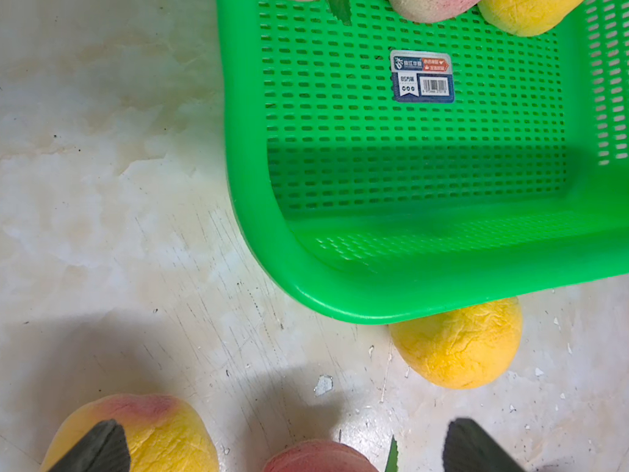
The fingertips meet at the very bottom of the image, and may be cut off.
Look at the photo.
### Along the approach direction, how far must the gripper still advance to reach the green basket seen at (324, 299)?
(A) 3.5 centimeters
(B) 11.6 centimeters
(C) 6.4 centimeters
(C)

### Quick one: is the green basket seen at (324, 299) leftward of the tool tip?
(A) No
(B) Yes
(A)

